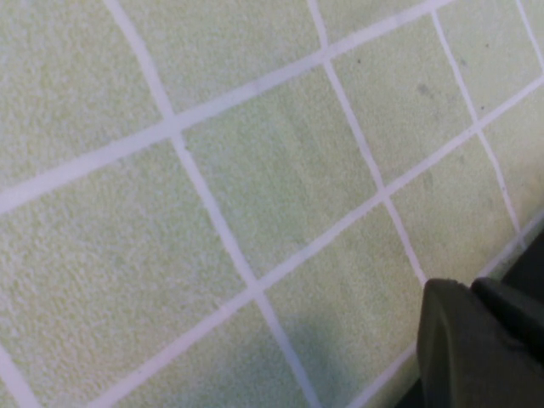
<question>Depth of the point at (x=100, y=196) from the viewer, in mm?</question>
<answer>roughly 97 mm</answer>
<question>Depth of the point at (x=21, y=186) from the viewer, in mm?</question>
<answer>roughly 90 mm</answer>
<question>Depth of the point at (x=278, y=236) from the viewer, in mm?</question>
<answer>roughly 117 mm</answer>
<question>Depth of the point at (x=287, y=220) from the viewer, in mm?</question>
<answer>roughly 119 mm</answer>
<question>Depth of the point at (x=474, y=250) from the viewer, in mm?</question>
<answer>roughly 154 mm</answer>
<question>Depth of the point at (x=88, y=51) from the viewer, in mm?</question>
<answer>roughly 98 mm</answer>
